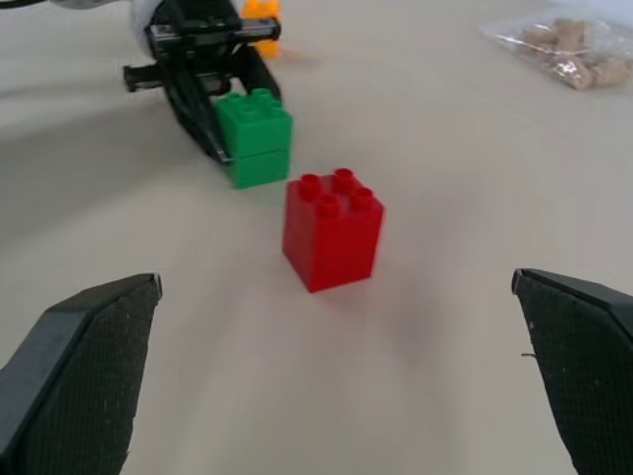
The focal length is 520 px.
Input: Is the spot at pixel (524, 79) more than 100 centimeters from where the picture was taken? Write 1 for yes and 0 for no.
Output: 0
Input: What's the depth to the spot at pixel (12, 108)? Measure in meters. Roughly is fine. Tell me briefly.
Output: The depth of the spot at pixel (12, 108) is 0.33 meters.
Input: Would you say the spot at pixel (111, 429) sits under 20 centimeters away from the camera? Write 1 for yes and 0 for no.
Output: 1
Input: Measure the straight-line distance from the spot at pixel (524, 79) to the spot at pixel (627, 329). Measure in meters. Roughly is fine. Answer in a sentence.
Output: The actual distance between the spot at pixel (524, 79) and the spot at pixel (627, 329) is close to 0.47 meters.
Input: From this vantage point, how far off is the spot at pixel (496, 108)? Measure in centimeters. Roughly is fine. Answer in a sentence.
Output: Measured from the camera, the spot at pixel (496, 108) is 42 centimeters away.
